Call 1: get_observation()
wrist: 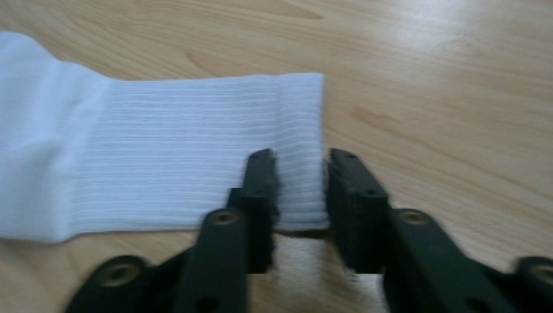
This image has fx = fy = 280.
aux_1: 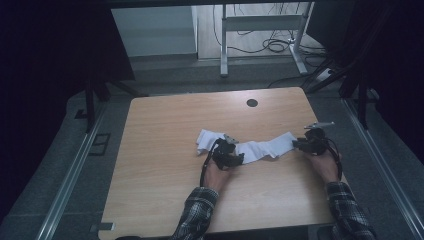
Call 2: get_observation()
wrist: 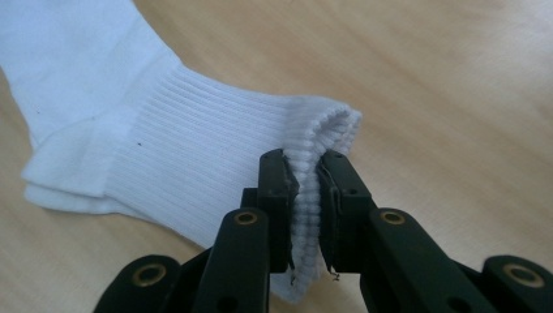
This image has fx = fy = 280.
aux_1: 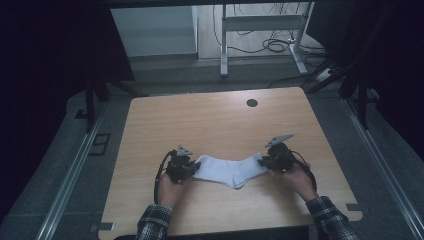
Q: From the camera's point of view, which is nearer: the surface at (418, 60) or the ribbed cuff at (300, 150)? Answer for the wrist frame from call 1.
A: the ribbed cuff at (300, 150)
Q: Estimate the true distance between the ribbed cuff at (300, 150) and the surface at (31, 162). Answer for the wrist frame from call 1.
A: about 12.0 centimeters
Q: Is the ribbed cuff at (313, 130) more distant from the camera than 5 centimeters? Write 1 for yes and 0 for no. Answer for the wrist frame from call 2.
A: 1
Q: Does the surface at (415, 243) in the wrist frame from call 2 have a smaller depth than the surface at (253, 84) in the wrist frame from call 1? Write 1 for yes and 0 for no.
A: 1
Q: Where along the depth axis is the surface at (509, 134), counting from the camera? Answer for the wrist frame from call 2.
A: about 13.6 centimeters
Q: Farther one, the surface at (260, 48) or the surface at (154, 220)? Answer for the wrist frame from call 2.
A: the surface at (260, 48)
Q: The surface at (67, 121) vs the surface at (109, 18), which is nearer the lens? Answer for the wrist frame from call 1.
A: the surface at (67, 121)
